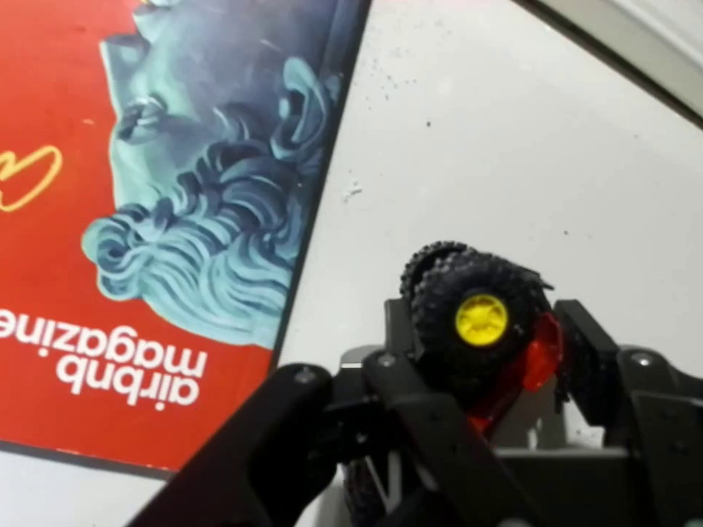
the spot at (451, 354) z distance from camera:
14.5 centimetres
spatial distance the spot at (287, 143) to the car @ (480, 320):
8.8 centimetres
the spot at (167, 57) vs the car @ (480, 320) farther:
the spot at (167, 57)
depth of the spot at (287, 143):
18.2 centimetres
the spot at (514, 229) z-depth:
19.4 centimetres
